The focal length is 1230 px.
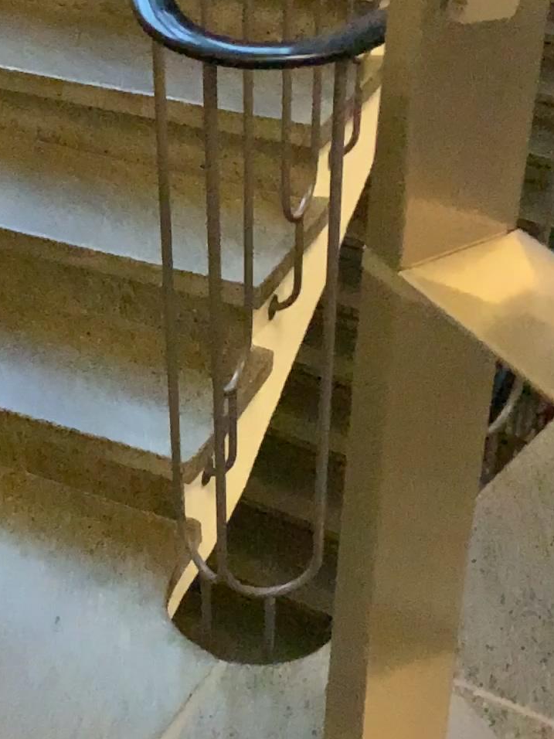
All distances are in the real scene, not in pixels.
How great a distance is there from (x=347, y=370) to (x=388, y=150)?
241 millimetres

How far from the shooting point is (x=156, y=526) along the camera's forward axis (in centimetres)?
204

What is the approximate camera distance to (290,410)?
1.95 meters

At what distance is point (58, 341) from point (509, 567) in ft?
2.84

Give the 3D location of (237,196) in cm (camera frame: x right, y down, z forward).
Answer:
(-7, -32, 226)

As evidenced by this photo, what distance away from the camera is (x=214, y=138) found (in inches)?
92.7

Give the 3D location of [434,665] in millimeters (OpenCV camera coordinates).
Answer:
(187, 354, 1486)

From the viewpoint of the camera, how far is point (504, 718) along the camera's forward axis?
1.71m

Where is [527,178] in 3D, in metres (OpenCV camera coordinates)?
(0.43, -0.33, 2.16)

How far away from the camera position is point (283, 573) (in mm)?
1927

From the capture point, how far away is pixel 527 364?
3.24 ft

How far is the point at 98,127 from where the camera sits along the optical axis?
96.4 inches

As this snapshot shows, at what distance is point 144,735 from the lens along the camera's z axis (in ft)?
5.50

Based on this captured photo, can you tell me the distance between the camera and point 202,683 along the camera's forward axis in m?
1.76
